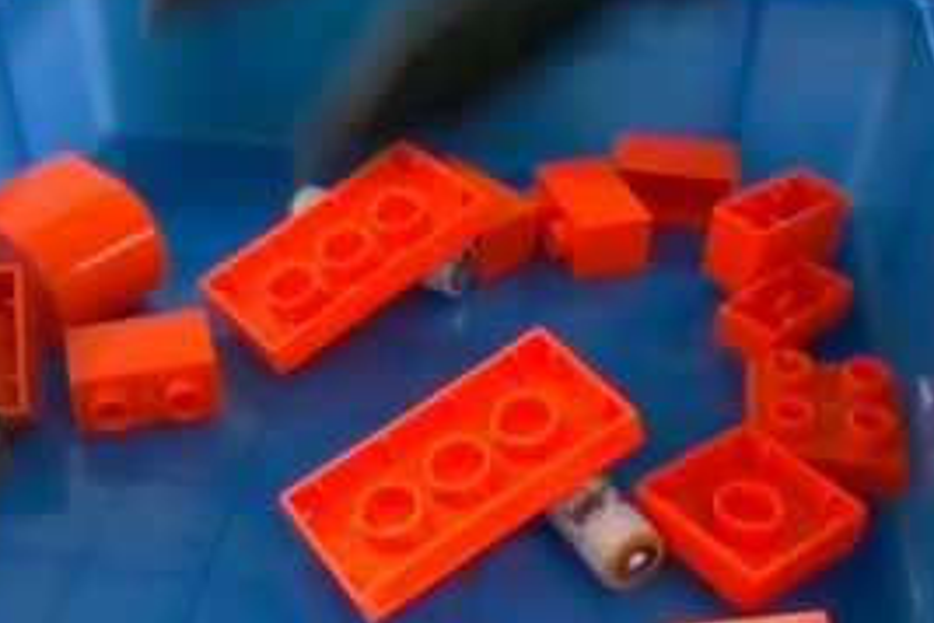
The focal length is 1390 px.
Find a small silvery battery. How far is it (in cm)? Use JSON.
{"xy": [606, 526], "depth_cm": 25.2}
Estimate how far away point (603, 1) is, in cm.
23.3
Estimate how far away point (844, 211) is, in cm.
32.1
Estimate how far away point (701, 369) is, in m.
0.304
